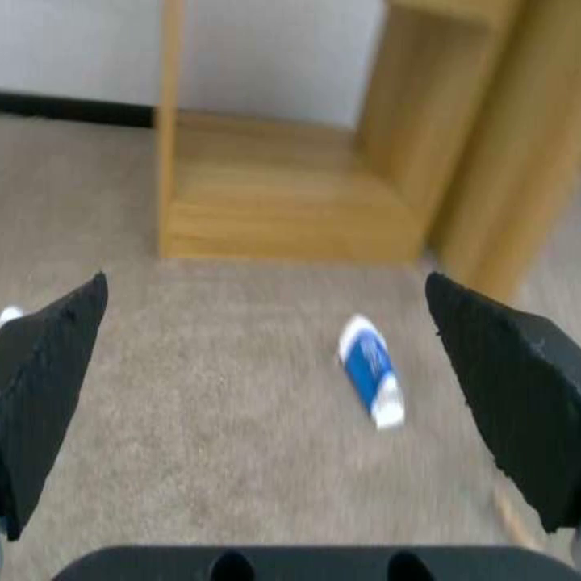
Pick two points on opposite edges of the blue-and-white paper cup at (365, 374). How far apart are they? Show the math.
True span: about 6.9 cm
Edges: (350, 380), (392, 365)
Apparent span = sqrt((392 - 350)^2 + (380 - 365)^2) = 45 px
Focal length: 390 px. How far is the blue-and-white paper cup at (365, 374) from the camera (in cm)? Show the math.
Distance from the camera = focal length * true span / apparent span = 390 * 6.9 / 45 = 59.8 cm
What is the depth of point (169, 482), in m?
0.478
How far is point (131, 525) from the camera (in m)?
0.440
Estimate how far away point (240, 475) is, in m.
0.498
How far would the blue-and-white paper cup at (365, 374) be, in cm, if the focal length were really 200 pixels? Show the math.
Distance from the camera = focal length * true span / apparent span = 200 * 6.9 / 45 = 30.7 cm
